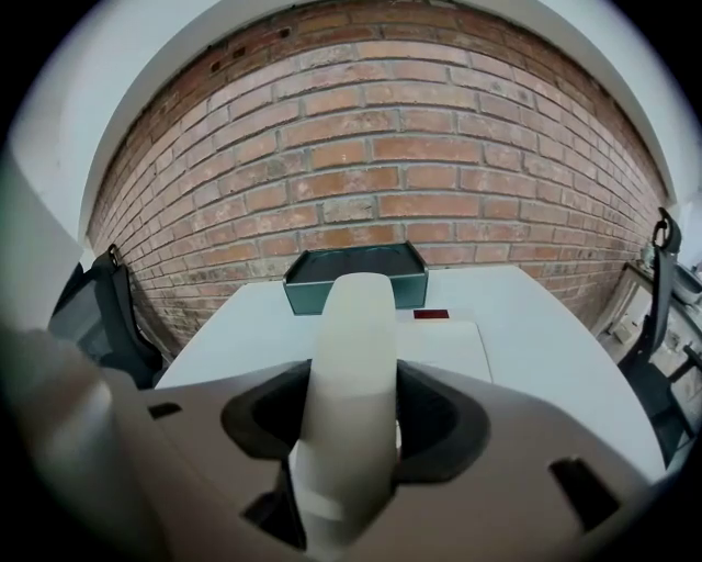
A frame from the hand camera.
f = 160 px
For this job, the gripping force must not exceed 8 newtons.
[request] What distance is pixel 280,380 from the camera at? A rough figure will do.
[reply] 7cm
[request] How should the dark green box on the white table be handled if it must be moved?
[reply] Grip it firmly by its sides and keep it level while moving it.
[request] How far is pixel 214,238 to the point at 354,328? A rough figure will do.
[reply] 52cm
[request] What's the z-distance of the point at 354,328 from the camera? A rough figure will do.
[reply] 10cm
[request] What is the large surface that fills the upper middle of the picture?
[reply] It is a wall made of reddish bricks.
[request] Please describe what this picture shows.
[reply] A gripper with a long, pale object between its dark jaws faces a white table bearing a dark green box and a small dark red item, with a brick wall behind and black chairs on either side.
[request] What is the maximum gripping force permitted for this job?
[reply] 8 newtons
